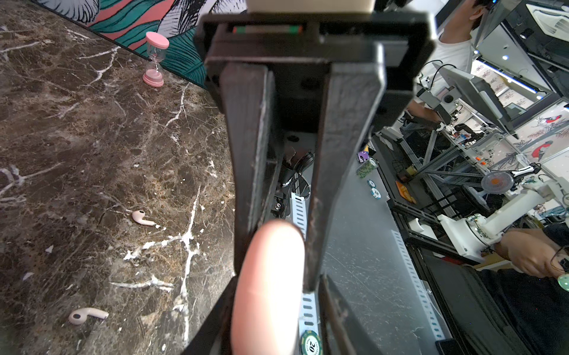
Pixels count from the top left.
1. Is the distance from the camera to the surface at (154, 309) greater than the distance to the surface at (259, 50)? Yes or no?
yes
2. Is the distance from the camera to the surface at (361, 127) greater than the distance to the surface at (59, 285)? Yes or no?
no
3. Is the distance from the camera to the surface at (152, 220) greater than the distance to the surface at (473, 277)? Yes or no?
no
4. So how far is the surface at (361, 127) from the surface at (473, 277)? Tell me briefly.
Straight line: 104 centimetres.
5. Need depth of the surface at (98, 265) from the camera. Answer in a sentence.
I'd say 25 centimetres.
